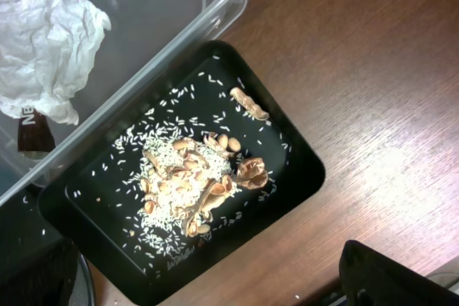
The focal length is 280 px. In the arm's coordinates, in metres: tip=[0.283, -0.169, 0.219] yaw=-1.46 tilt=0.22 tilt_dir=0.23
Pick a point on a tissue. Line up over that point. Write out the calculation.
Tissue: at (28, 39)
Spot straight below the gripper: (213, 141)
Error right in the image: about -0.162 m
Error up in the image: about 0.100 m
Image right, in the arm's axes = (cos(yaw), sin(yaw)) = (cos(-1.46), sin(-1.46)) = (0.111, -0.994)
Image up, in the arm's axes = (-sin(yaw), cos(yaw)) = (0.994, 0.111)
Move = error right * image right + error up * image up = -0.162 * (0.111, -0.994) + 0.100 * (0.994, 0.111) = (0.081, 0.172) m
Goal = tip + move = (0.283, -0.169) + (0.081, 0.172) = (0.364, 0.003) m
Length of the move = sqrt(0.081^2 + 0.172^2) = 0.190 m
Lined up before the move (within 0.02 m)? 0.190 >= 0.02, so no
